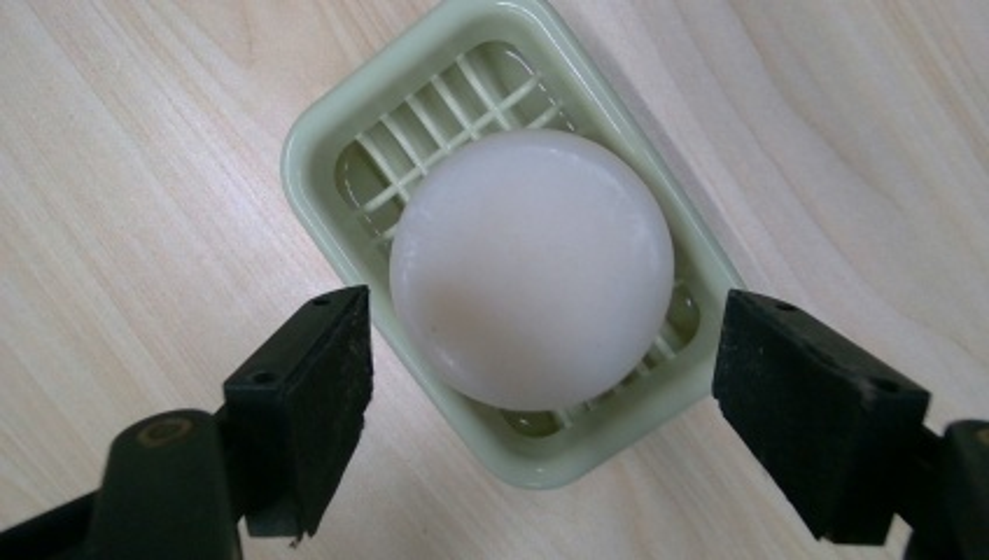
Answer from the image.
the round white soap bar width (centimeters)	6
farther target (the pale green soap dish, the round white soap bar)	pale green soap dish
